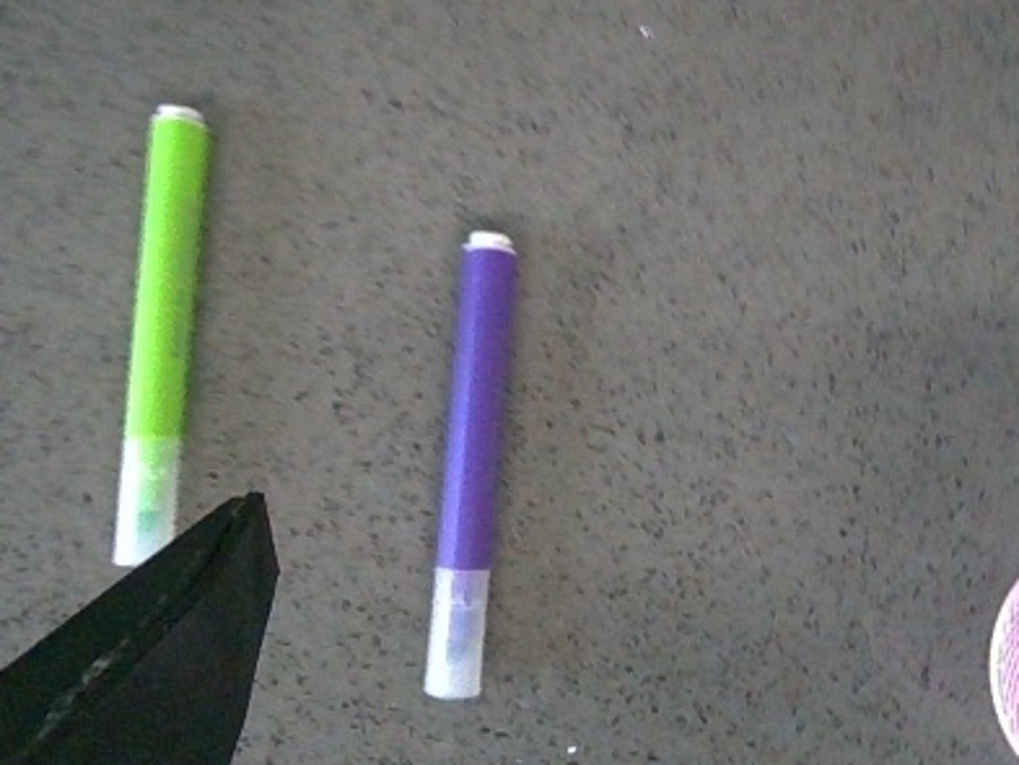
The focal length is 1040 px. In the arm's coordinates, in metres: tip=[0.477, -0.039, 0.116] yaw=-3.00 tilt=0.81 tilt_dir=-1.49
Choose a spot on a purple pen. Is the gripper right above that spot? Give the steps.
Purple pen: pixel (488, 255)
Going straight down, the gripper lands at: (554, 592)
Error right in the image ≈ -0.023 m
Error up in the image ≈ 0.094 m
Image right, in the arm's axes = (cos(yaw), sin(yaw)) = (cos(-3.00), sin(-3.00)) = (-0.990, -0.141)
Image up, in the arm's axes = (-sin(yaw), cos(yaw)) = (0.141, -0.990)
Move = error right · image right + error up · image up = -0.023 · (-0.990, -0.141) + 0.094 · (0.141, -0.990) = (0.036, -0.090) m
Goal = tip + move = (0.477, -0.039) + (0.036, -0.090) = (0.513, -0.129) m
Length of the move = √(0.036² + (-0.090)²) = 0.097 m
Lined up (within 0.02 m)? 0.097 ≥ 0.02, so no
